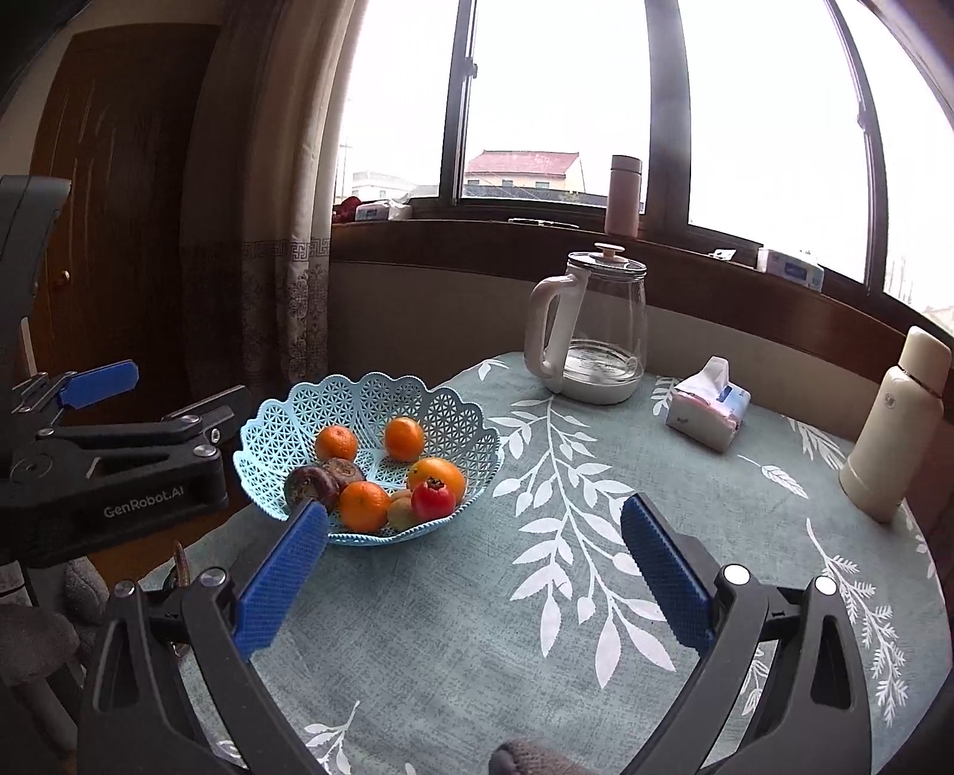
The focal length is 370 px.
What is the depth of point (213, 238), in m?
0.98
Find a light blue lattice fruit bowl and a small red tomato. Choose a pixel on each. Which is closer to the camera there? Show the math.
Light blue lattice fruit bowl: at (279, 437), depth ≈ 29.9 cm
Small red tomato: at (432, 499), depth ≈ 22.2 cm
Depths: 22.2 < 29.9
Closer to the camera: small red tomato
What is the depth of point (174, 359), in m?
1.22
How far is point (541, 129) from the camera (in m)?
0.71
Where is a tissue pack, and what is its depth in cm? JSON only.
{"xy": [707, 407], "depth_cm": 38.2}
